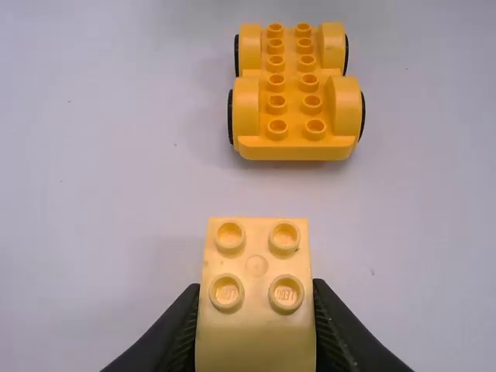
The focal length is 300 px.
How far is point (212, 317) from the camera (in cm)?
8.3
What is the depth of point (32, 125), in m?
0.170
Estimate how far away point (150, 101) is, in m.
0.178
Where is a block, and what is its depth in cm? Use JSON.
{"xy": [256, 325], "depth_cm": 8.2}
